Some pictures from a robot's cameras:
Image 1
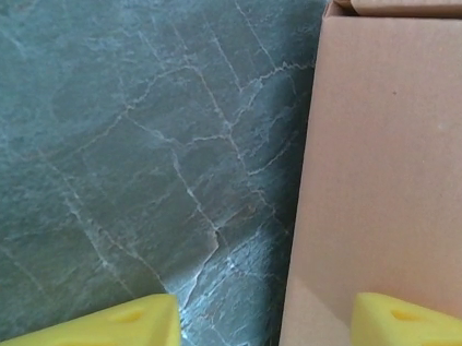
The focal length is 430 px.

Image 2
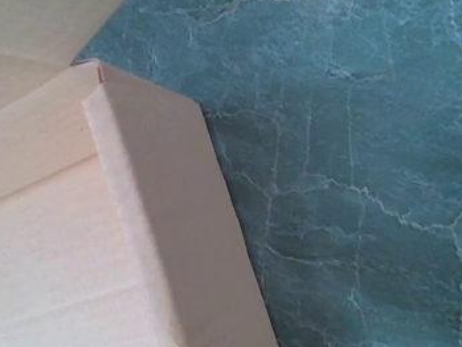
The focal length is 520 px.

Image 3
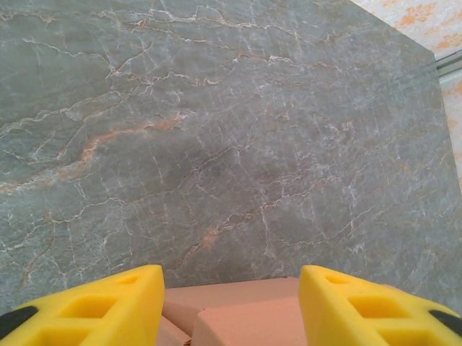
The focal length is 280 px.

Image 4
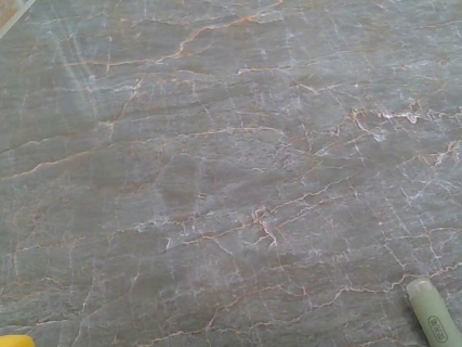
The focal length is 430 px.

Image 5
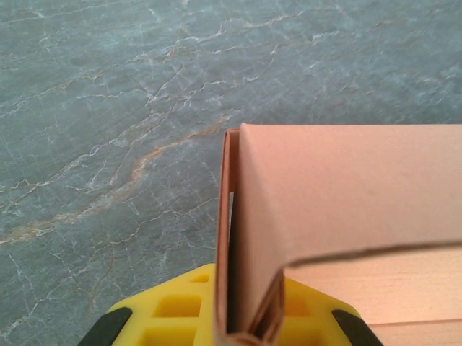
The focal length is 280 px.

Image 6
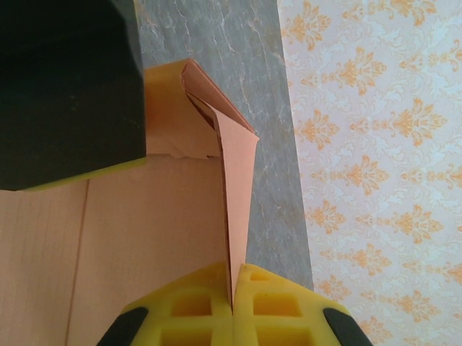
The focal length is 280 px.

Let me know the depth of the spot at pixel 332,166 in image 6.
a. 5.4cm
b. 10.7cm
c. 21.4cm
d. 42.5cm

d. 42.5cm

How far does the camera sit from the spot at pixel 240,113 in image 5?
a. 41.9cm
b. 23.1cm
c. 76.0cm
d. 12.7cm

b. 23.1cm

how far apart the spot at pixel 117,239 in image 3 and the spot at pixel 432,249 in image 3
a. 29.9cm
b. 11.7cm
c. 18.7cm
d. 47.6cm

d. 47.6cm

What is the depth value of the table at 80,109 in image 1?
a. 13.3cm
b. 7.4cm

b. 7.4cm

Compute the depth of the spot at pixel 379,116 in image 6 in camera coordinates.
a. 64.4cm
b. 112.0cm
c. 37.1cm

c. 37.1cm

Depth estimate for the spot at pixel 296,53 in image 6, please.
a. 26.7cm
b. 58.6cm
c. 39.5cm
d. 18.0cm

c. 39.5cm

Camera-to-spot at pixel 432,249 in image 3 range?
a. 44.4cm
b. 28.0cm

a. 44.4cm

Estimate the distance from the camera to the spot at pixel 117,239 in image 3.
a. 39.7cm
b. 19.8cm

b. 19.8cm

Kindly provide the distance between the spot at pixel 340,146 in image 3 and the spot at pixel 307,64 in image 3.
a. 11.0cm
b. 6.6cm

a. 11.0cm

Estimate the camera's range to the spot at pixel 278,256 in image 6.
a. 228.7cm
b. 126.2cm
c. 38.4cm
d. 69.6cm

c. 38.4cm

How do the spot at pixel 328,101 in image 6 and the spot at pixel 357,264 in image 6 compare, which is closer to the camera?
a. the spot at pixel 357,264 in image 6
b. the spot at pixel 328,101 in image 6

b. the spot at pixel 328,101 in image 6

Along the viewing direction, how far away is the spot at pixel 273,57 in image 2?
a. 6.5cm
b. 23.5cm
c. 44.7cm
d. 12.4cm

d. 12.4cm

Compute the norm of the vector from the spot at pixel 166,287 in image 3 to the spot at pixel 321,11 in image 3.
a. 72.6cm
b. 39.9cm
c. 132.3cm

b. 39.9cm

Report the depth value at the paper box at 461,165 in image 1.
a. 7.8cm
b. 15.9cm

a. 7.8cm

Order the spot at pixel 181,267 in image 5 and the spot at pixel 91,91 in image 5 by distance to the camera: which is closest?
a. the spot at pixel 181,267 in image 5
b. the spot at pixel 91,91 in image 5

a. the spot at pixel 181,267 in image 5

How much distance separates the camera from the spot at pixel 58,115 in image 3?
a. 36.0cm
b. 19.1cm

b. 19.1cm

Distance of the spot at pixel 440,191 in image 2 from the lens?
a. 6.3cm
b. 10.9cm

b. 10.9cm

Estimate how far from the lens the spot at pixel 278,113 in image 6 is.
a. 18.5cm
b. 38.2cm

b. 38.2cm

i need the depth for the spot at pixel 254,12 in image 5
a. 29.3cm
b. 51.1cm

a. 29.3cm

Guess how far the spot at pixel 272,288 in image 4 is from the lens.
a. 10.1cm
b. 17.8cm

b. 17.8cm

